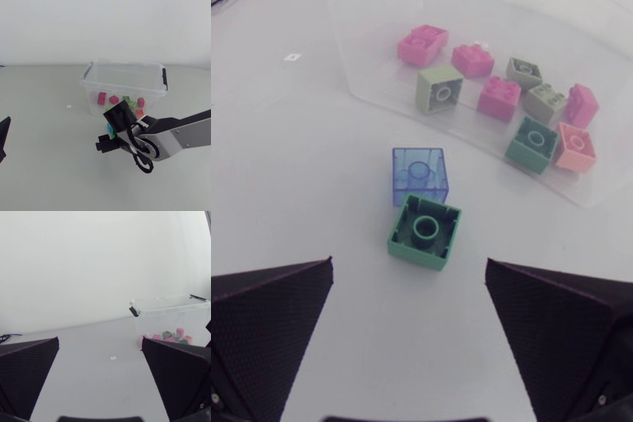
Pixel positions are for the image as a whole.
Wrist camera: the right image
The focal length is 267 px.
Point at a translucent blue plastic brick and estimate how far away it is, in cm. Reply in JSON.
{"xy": [422, 176], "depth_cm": 15.4}
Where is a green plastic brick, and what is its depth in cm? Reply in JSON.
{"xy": [425, 234], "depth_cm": 14.6}
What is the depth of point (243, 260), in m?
0.140
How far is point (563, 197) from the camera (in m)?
0.180
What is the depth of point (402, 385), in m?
0.114
